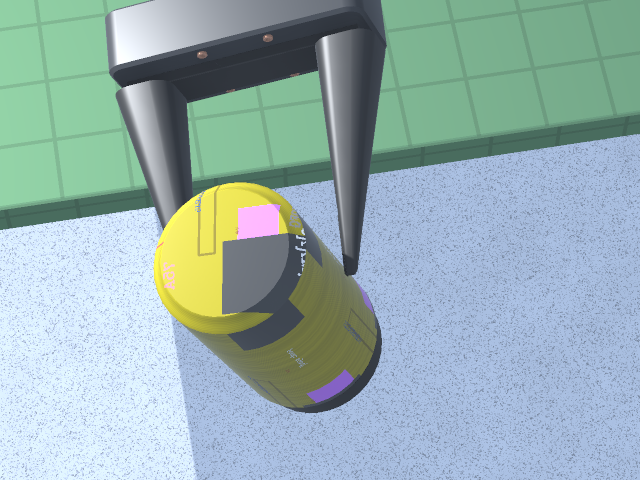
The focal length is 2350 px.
The range from the camera to the spot at pixel (390, 423) is 2216 mm.
Depth-wise, of the jar at (268, 297) and the spot at pixel (625, 114), the nearer is the jar at (268, 297).
Relative to the camera, the spot at pixel (328, 279) sits at a depth of 1066 mm.
The estimated depth of the spot at pixel (433, 269) from the camera is 2292 mm.
From the lens, the spot at pixel (275, 395) is about 1118 mm away.
distance from the jar at (268, 297) to the spot at pixel (625, 114) is roughly 565 mm
Measured point to point, the spot at pixel (335, 268) and the spot at pixel (328, 279) are 16 mm apart.
The actual distance between the spot at pixel (390, 423) and the spot at pixel (255, 67) is close to 1103 mm.
